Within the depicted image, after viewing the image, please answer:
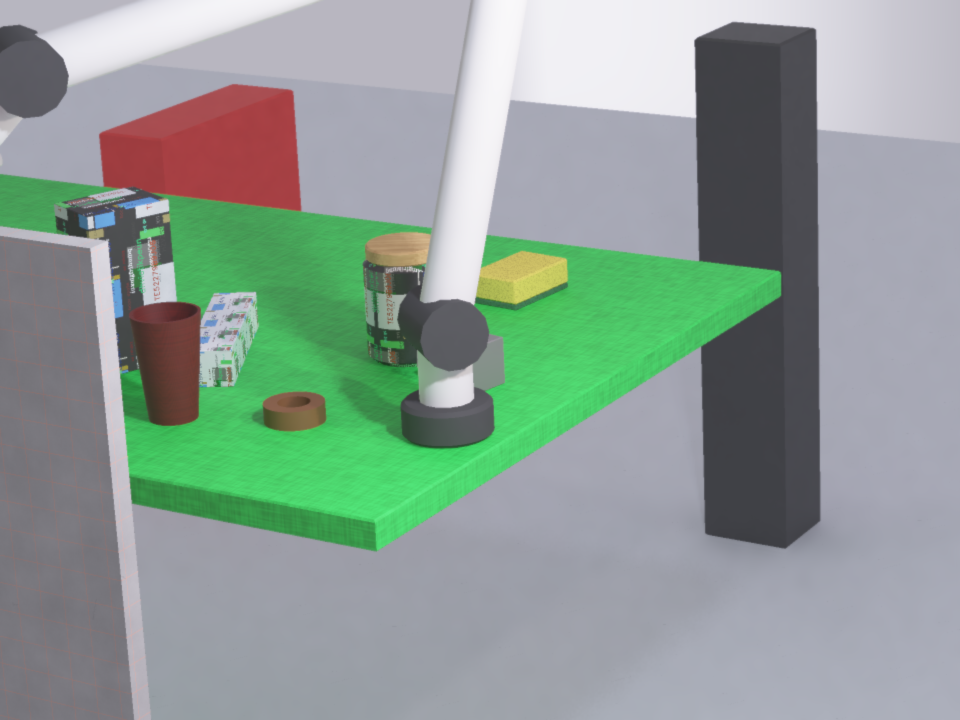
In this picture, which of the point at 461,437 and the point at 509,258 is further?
the point at 509,258

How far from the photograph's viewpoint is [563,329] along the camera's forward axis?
293.3 centimetres

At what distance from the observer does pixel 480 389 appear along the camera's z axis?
2.66 metres

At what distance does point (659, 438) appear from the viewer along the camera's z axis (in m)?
5.25

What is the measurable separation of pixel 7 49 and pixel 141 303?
0.55 m

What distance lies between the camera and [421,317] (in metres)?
2.58

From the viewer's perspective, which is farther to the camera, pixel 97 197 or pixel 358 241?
pixel 358 241

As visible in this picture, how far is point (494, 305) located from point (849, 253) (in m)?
3.40

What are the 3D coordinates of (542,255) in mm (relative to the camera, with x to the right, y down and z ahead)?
(68, -113, 3075)

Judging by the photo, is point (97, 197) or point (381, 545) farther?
point (97, 197)

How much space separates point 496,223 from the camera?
6.68 meters

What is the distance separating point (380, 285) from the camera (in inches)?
110.80

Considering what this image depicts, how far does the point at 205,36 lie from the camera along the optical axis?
2425 millimetres

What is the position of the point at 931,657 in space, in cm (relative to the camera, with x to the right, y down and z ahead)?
(68.2, 44.9, 429.1)

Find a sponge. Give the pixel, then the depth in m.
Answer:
(521, 280), 2.999 m

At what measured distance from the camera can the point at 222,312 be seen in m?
2.91

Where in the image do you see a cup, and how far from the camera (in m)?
(169, 360), 2.679 m

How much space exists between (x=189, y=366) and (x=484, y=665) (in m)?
1.73

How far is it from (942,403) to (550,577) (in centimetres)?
107.2
